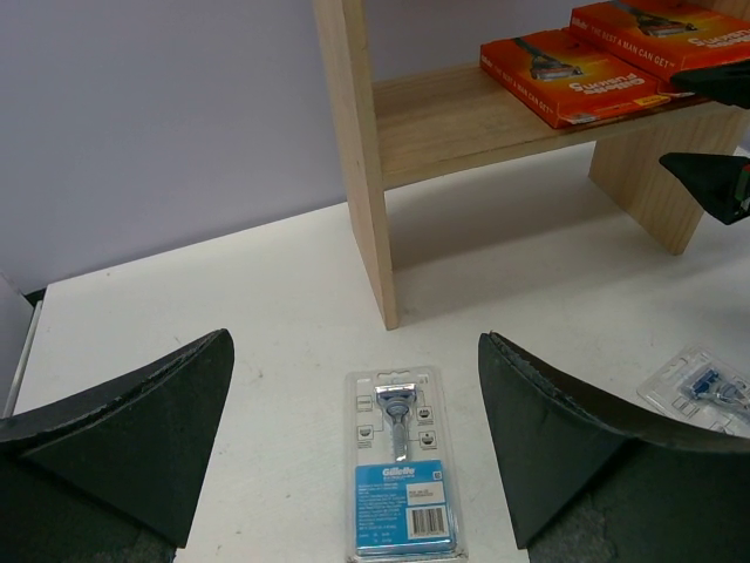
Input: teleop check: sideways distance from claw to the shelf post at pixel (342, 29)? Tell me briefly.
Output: 2.0 cm to the left, roughly.
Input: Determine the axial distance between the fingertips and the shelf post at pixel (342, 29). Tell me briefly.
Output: The shelf post at pixel (342, 29): 26.6 cm.
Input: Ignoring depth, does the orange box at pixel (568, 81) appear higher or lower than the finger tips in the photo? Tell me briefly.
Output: The orange box at pixel (568, 81) is higher in the photo.
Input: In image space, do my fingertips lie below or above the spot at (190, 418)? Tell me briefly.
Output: In the frame, the fingertips are above the spot at (190, 418).
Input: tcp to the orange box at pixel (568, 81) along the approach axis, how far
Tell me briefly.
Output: 35.4 cm ahead.
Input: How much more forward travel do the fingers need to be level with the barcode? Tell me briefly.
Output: I'd say 1.1 cm.
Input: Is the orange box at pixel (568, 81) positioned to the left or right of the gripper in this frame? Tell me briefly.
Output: Right, that's it.
